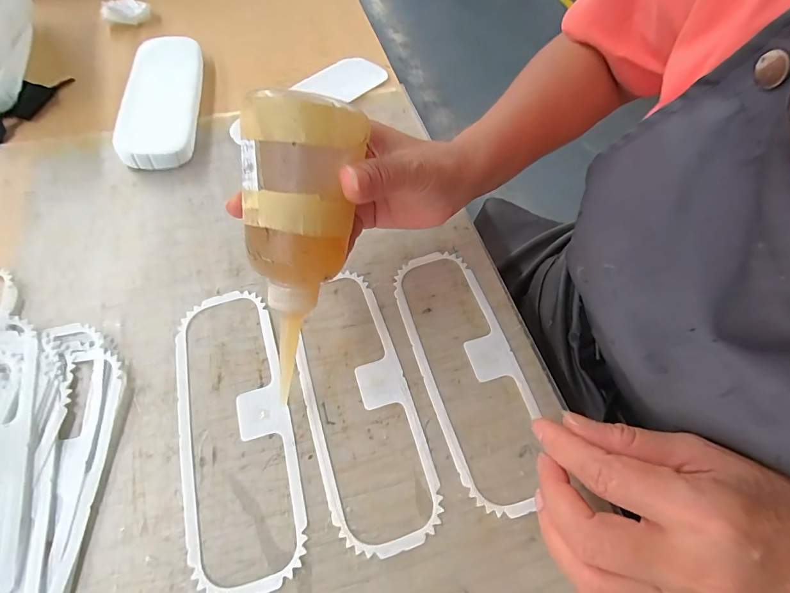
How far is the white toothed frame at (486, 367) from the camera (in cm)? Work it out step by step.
Opposite edges: (425, 254), (524, 516)
Real size ~ 20.1 cm
Size in the image = sqrt((524 - 425)**2 + (516 - 254)**2) = 280 px
Focal length ~ 400 px
Depth = focal length * real size / size in the image = 400 * 20.1 / 280 = 28.7 cm
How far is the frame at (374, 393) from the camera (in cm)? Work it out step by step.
Opposite edges: (338, 274), (421, 545)
Real size ~ 19.4 cm
Size in the image = sqrt((421 - 338)**2 + (545 - 274)**2) = 283 px
Depth = focal length * real size / size in the image = 400 * 19.4 / 283 = 27.4 cm
